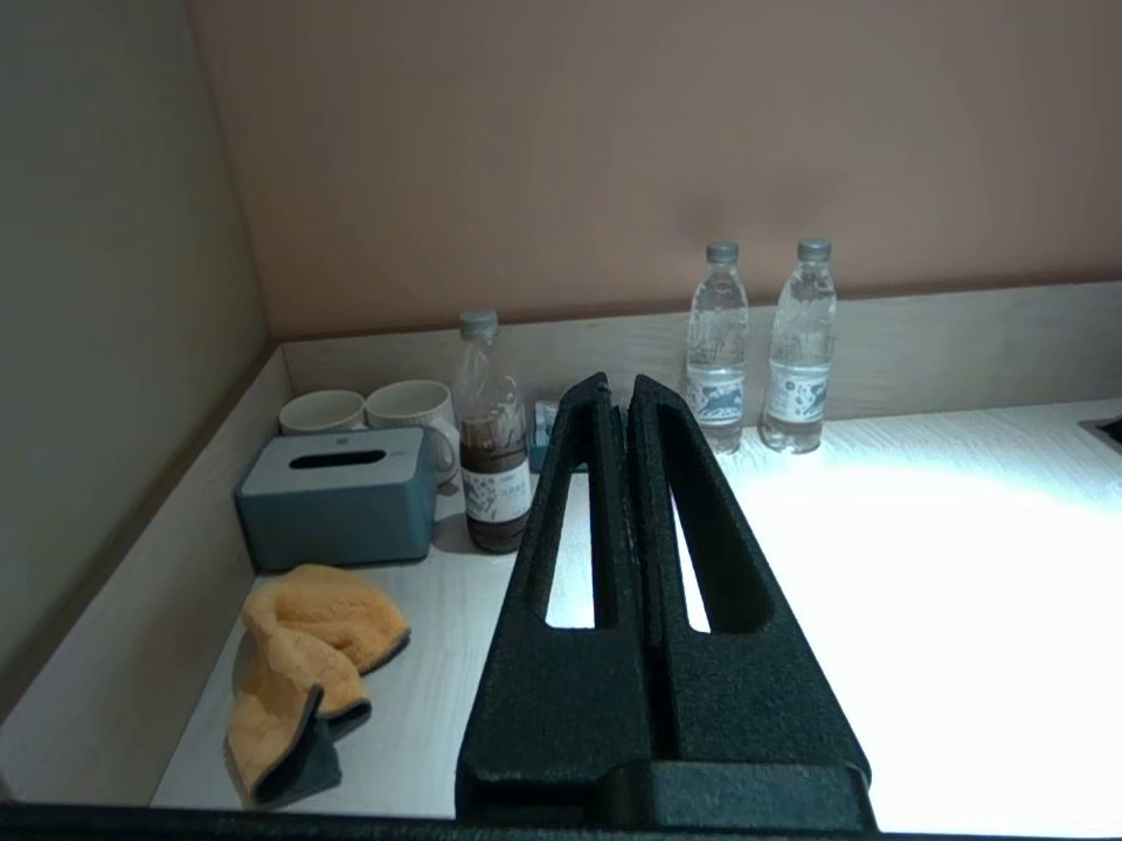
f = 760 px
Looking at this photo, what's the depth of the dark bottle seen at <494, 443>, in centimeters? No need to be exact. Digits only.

66

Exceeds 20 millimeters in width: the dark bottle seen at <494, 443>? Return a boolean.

true

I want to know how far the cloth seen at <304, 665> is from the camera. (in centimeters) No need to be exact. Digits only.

52

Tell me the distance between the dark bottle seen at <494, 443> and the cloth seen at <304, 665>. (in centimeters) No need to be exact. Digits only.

24

